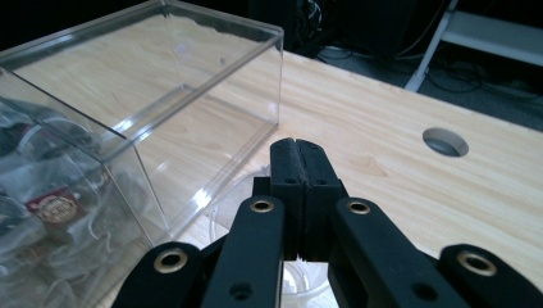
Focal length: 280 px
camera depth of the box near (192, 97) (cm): 18
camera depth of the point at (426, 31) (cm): 165
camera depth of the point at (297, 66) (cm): 43
